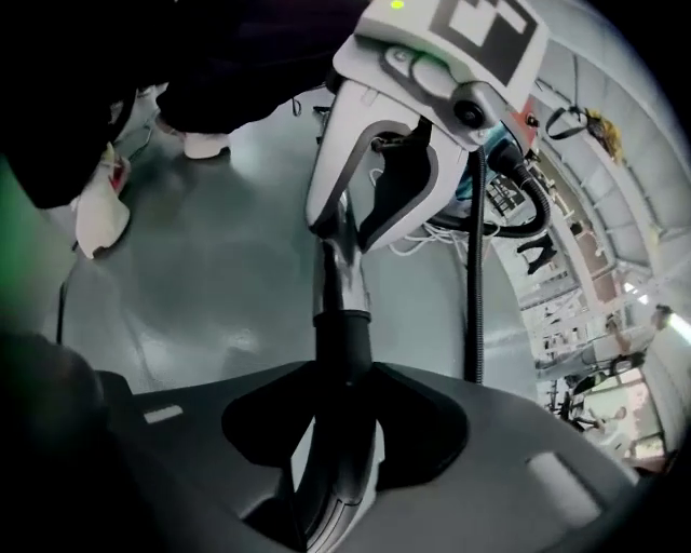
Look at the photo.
Question: From where this photo was taken, how far away is the point at 260,329? Tell me briefly.
Answer: It's 17 centimetres away.

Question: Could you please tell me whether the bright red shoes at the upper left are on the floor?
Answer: The shoes at the upper left are on the floor, but they are mostly white rather than bright red.

Question: Tell me: the point at 458,224 or the point at 446,187, which is nearer the camera? Tell me briefly.
Answer: The point at 446,187 is nearer.

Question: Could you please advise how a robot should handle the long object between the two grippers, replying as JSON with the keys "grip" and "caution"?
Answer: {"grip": "Hold the black handle firmly and keep it aligned with the metal tube", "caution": "The metal looks smooth and may slip, so move both grippers slowly and together to avoid twisting it"}

Question: How far away does the point at 234,193 sit from the point where this was shot? Tell me briefly.
Answer: Somewhere near 23 centimetres.

Question: is the point at 407,306 nearer to camera compared to the black curved handle at 346,347
Answer: No.

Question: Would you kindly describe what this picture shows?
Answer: In a fisheye view of a workshop-like room with a grey floor, a white gripper with a black-and-white square marker is at a shiny metal tube that joins a black curved handle held between dark fingers, while someone in dark clothes and pale shoes stands nearby.

